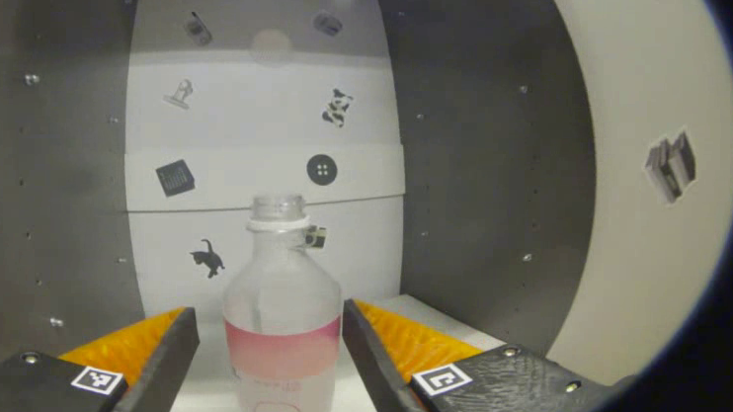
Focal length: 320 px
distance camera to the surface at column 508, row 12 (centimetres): 23.4
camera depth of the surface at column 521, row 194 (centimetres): 28.3
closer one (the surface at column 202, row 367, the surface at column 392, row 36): surface at column 202, row 367
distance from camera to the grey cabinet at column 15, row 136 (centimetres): 8.2
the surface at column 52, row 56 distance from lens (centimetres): 10.4
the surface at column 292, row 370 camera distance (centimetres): 14.6
